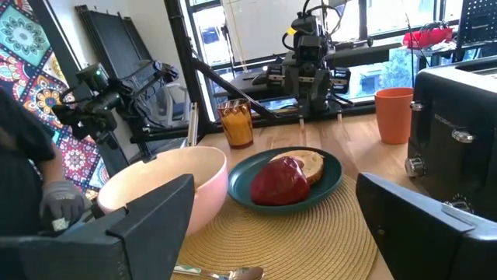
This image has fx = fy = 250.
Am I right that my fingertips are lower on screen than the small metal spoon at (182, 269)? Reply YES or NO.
NO.

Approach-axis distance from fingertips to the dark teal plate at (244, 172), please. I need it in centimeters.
Looking down the gripper's axis, the fingertips are behind the dark teal plate at (244, 172) by 33.3 centimeters.

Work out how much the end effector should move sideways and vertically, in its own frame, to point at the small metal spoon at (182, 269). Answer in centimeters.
To center the small metal spoon at (182, 269) on the tool axis, the gripper moves 9.7 centimeters to the left and 19.3 centimeters down.

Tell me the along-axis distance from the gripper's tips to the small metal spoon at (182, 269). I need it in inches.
Only counting the approach direction, the small metal spoon at (182, 269) is forward of the fingertip plane by 5.2 inches.

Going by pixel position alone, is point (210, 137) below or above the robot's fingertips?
In the frame, point (210, 137) is above the robot's fingertips.

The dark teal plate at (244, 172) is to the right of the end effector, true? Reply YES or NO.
NO

